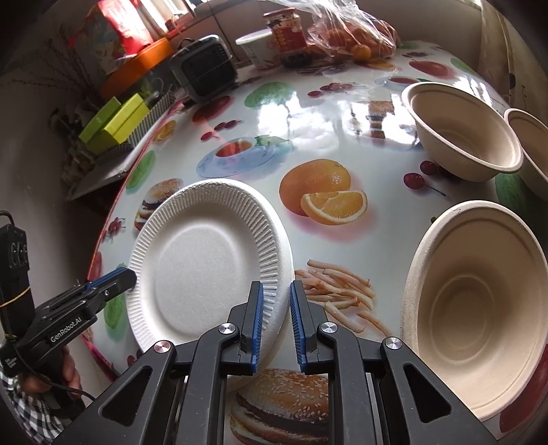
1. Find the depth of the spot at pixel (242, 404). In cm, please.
11.8 cm
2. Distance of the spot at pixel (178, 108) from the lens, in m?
0.411 m
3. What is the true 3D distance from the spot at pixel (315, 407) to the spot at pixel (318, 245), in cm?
12.0 cm
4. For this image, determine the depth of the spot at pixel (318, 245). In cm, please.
15.6 cm
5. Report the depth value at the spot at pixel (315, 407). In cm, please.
10.3 cm
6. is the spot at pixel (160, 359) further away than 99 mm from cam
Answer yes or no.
No
